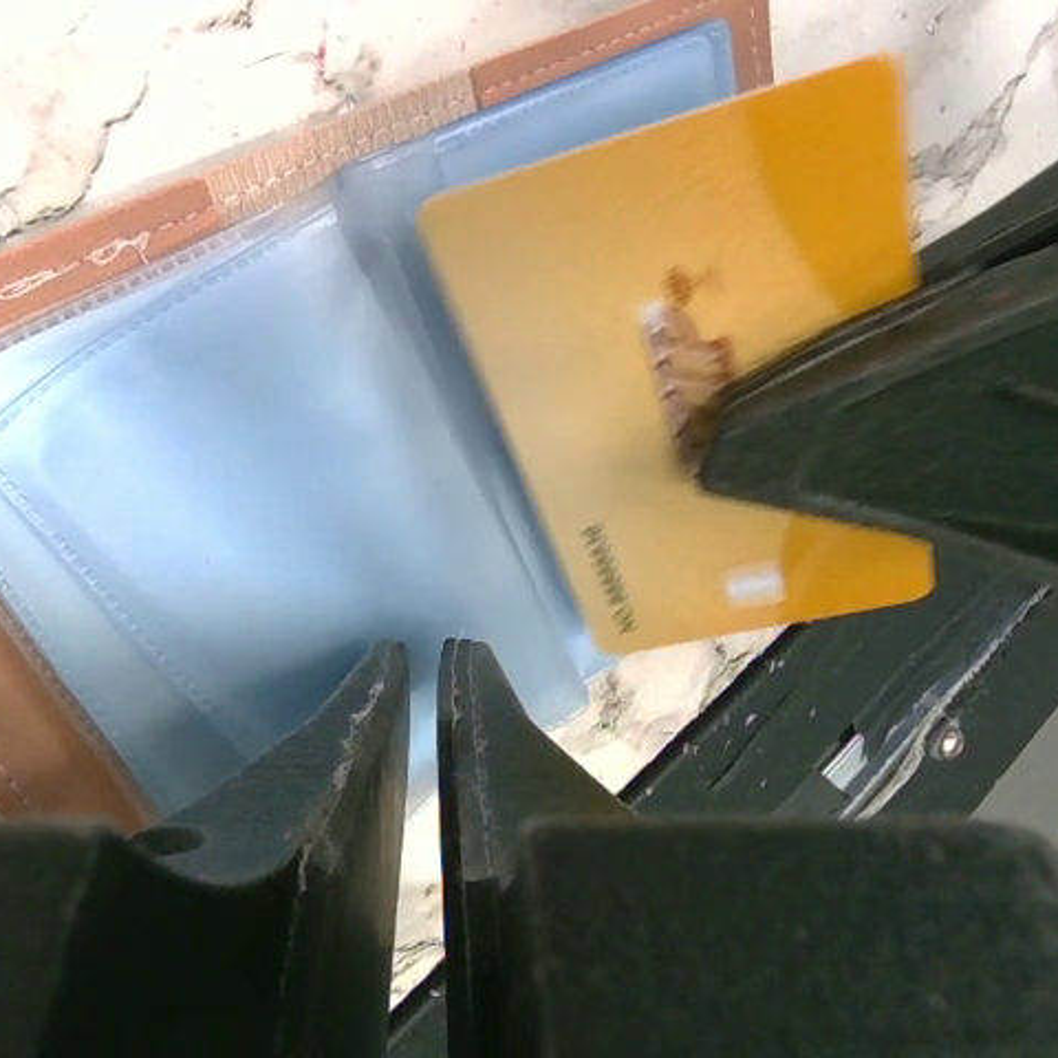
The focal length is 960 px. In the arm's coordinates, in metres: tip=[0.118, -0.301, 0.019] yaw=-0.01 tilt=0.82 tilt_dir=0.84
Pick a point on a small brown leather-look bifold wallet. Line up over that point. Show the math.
Small brown leather-look bifold wallet: pixel (126, 472)
Where the gripper would land: (427, 659)
Offset right in the picture ~ -0.041 m
Offset up in the picture ~ 0.035 m
Picture right, in the arm's axes = (cos(yaw), sin(yaw)) = (cos(-0.01), sin(-0.01)) = (1.000, -0.010)
Picture up, in the arm's axes = (-sin(yaw), cos(yaw)) = (0.010, 1.000)
Move = offset right * picture right + offset up * picture up = -0.041 * (1.000, -0.010) + 0.035 * (0.010, 1.000) = (-0.041, 0.035) m
Goal = tip + move = (0.118, -0.301) + (-0.041, 0.035) = (0.077, -0.266) m
Length of the move = sqrt((-0.041)**2 + 0.035**2) = 0.054 m
Lined up before the move (within 0.02 m)? 0.054 >= 0.02, so no
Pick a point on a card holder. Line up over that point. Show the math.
Card holder: pixel (210, 472)
Where the gripper would land: (427, 659)
Offset right in the picture ~ -0.031 m
Offset up in the picture ~ 0.034 m
Picture right, in the arm's axes = (cos(yaw), sin(yaw)) = (cos(-0.01), sin(-0.01)) = (1.000, -0.010)
Picture up, in the arm's axes = (-sin(yaw), cos(yaw)) = (0.010, 1.000)
Move = offset right * picture right + offset up * picture up = -0.031 * (1.000, -0.010) + 0.034 * (0.010, 1.000) = (-0.031, 0.034) m
Goal = tip + move = (0.118, -0.301) + (-0.031, 0.034) = (0.087, -0.267) m
Length of the move = sqrt((-0.031)**2 + 0.034**2) = 0.046 m
Lined up before the move (within 0.02 m)? 0.046 >= 0.02, so no
